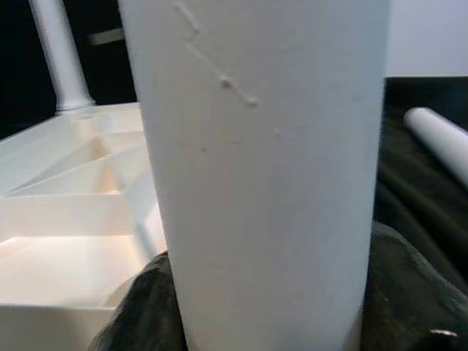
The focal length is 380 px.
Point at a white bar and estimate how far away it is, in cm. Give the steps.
Pixel: (73, 95)
Edge pixels: (44, 50), (73, 42)
Apparent span = sqrt((73 - 44)**2 + (50 - 42)**2) = 30 px
Physical span ~ 4.2 cm
Distance = focal length * physical span / apparent span = 380 * 4.2 / 30 = 53.2 cm
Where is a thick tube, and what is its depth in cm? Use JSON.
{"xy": [259, 81], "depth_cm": 5.0}
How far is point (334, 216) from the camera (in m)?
0.055
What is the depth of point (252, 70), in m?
0.050
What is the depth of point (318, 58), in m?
0.050
